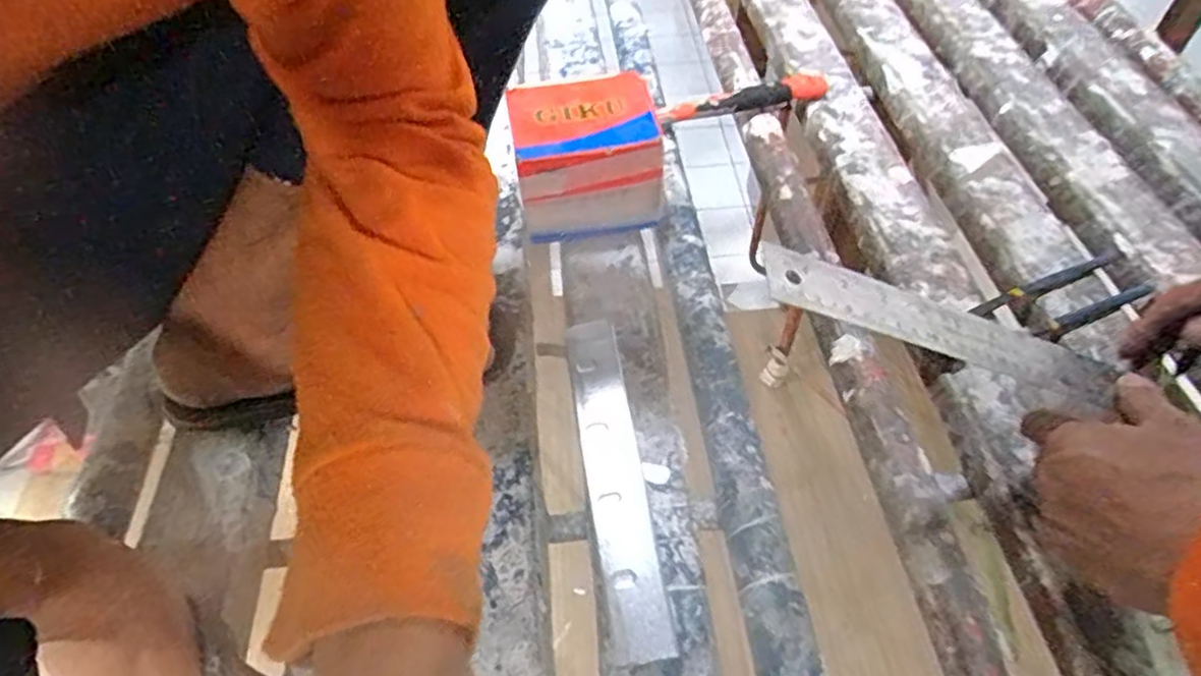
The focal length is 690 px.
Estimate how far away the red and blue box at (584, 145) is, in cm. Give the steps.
Edge pixels: (577, 79), (599, 232)
True size ≈ 13.6 cm
Size in the image = √((599 - 577)² + (232 - 79)²) = 155 px
Distance from the camera = focal length · true size / size in the image = 690 · 13.6 / 155 = 60.5 cm
